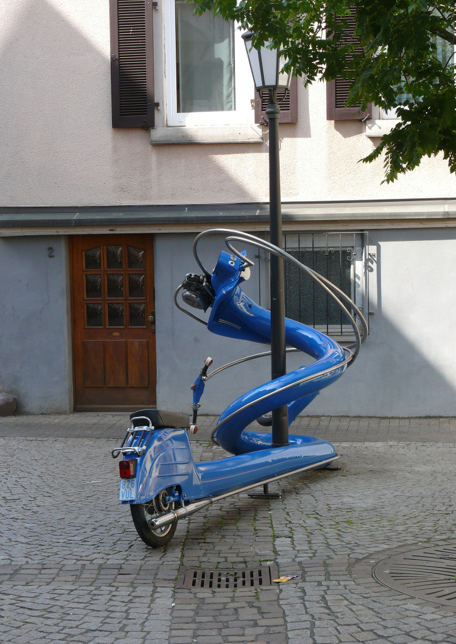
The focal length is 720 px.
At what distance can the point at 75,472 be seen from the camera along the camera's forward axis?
714cm

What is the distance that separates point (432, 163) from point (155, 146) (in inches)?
148

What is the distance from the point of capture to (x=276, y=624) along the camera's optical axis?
3836 millimetres

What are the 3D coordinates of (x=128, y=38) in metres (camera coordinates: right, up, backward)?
(-1.37, 3.90, -9.88)

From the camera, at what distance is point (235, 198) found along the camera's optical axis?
9875 mm

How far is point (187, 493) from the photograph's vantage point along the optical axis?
5.14m

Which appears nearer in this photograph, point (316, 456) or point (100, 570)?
point (100, 570)

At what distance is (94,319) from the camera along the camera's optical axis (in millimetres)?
10336

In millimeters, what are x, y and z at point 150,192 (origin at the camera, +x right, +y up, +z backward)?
(-1066, 1788, -9961)

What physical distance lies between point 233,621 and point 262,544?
1.18 metres

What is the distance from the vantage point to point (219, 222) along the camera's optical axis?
976 centimetres

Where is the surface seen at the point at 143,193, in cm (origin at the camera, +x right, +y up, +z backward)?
(-117, 178, -997)

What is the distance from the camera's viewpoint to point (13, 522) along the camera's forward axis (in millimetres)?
5672

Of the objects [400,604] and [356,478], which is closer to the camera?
[400,604]

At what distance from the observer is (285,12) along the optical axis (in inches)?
208

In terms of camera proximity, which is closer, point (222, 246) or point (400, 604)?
point (400, 604)

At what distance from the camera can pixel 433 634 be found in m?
3.59

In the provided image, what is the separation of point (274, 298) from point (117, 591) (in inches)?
115

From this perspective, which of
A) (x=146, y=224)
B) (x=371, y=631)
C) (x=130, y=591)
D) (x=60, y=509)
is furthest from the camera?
(x=146, y=224)

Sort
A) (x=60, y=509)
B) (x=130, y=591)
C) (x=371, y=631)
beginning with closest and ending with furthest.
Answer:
1. (x=371, y=631)
2. (x=130, y=591)
3. (x=60, y=509)

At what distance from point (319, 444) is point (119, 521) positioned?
2056mm

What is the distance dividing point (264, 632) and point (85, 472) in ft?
12.3

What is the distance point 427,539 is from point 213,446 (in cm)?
360
